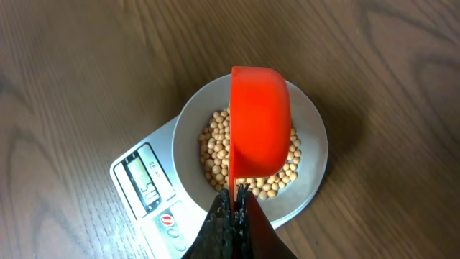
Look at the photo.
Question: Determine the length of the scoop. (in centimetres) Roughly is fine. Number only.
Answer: 5

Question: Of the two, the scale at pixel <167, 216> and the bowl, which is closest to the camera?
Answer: bowl

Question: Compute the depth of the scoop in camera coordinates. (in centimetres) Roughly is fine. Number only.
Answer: 9

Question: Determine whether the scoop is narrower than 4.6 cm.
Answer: yes

